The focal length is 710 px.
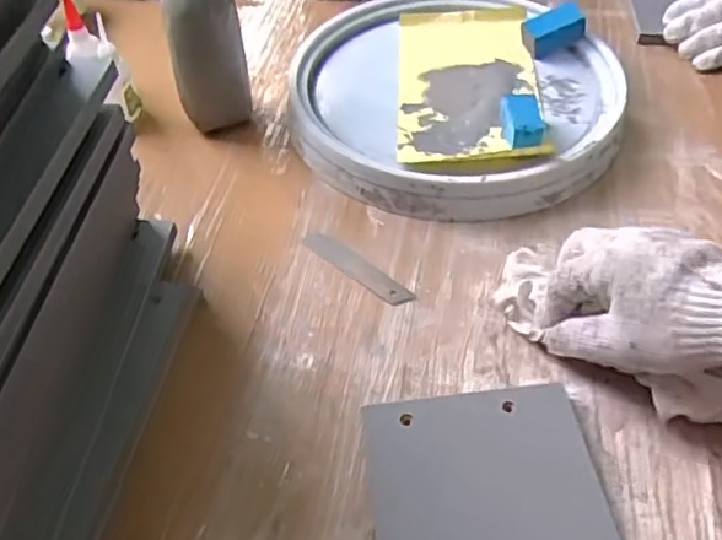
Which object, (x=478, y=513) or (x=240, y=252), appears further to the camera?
(x=240, y=252)

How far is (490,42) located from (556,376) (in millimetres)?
370

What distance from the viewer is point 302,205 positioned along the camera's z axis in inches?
23.17

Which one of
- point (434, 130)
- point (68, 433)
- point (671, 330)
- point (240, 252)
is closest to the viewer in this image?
point (671, 330)

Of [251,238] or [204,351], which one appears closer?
[204,351]

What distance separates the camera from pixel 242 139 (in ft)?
2.129

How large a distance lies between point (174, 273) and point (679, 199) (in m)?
0.403

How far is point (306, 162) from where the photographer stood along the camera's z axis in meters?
0.618

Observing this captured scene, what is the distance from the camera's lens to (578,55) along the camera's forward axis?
68.5cm

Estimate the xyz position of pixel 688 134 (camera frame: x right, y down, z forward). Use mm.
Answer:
(287, -119, 627)

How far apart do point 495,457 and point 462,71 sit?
39.1 centimetres

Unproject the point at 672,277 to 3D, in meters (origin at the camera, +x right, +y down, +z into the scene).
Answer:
(0.173, 0.004, 0.396)

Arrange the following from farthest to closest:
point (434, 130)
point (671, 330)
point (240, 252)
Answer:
point (434, 130)
point (240, 252)
point (671, 330)

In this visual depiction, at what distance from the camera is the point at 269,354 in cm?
48.8

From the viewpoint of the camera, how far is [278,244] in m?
0.554

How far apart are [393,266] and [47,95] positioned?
0.260m

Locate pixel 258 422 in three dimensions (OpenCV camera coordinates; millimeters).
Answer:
(-65, 97, 451)

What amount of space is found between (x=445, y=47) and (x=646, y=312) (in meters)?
0.390

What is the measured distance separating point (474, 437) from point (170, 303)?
0.766 ft

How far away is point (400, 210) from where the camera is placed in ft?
1.877

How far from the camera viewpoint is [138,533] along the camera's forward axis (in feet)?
1.475

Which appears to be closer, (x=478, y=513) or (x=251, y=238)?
(x=478, y=513)

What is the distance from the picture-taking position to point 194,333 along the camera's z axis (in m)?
0.502
